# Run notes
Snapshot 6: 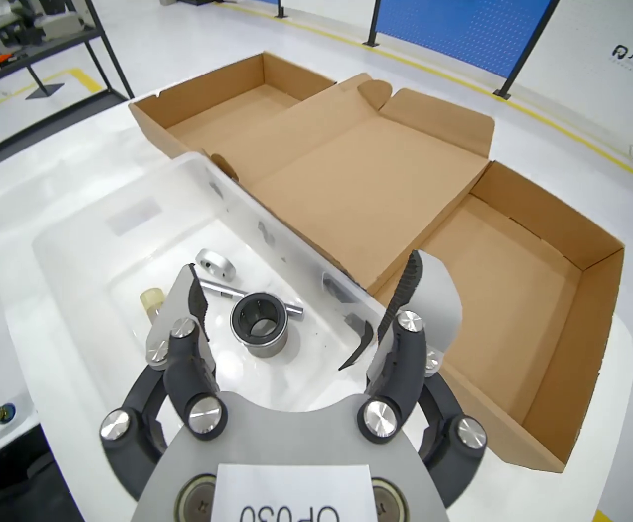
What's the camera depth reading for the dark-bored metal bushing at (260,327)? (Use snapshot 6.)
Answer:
Roughly 26.0 cm
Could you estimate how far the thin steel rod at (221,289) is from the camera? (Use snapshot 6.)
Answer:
Roughly 28.7 cm
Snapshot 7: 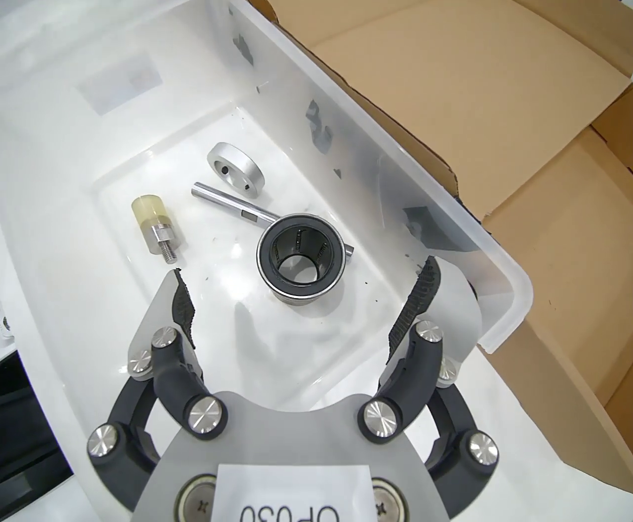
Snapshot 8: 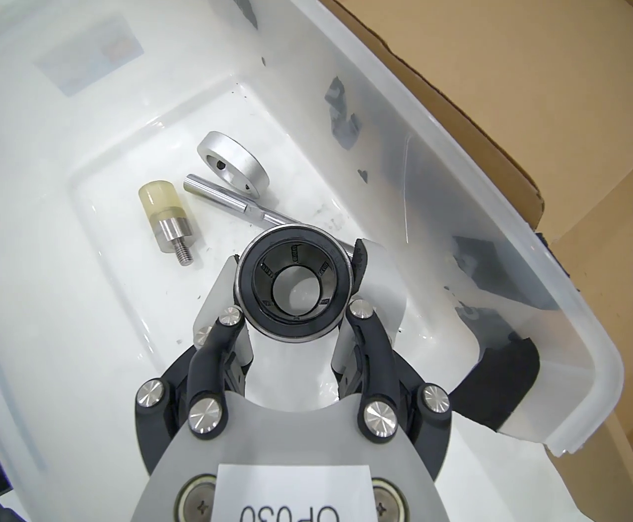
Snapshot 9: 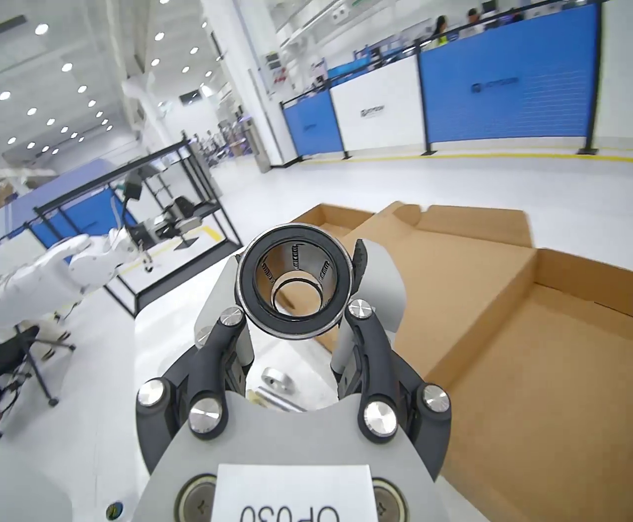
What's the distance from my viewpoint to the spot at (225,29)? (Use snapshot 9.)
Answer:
Roughly 347.5 cm
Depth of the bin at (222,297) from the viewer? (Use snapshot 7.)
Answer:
Roughly 19.3 cm
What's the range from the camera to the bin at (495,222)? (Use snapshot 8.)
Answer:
Roughly 8.7 cm
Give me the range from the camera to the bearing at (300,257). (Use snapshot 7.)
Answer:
Roughly 20.2 cm
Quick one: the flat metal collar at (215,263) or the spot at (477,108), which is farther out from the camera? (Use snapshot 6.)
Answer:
The spot at (477,108)
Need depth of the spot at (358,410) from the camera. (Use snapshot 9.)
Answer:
Roughly 6.4 cm
